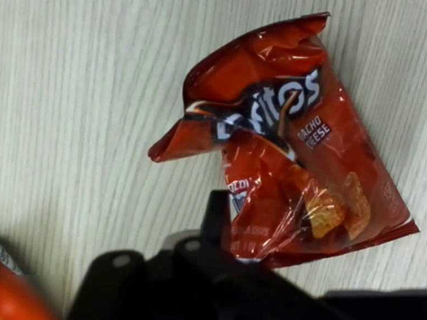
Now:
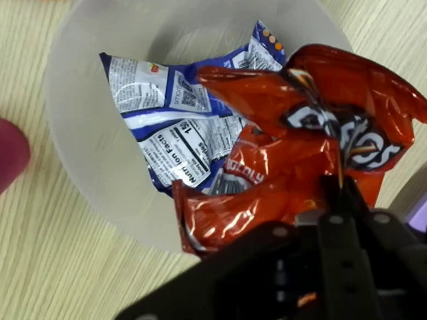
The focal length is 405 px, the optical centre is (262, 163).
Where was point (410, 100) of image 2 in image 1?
moved
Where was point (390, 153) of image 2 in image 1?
moved
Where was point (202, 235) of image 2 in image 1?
moved
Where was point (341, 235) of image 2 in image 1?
on the gripper
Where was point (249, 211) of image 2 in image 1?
moved
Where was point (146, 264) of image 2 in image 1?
out of view
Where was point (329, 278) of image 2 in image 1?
on the gripper
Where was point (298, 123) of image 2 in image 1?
moved
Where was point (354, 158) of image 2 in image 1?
moved
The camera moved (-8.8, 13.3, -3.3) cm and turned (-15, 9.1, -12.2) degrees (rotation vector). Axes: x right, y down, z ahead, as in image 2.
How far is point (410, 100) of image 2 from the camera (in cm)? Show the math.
Match in image 1: it moved, so can't triangulate
Estimated depth ≈ 16.7 cm
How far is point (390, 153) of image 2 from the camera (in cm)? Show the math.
Match in image 1: it moved, so can't triangulate
Estimated depth ≈ 16.8 cm
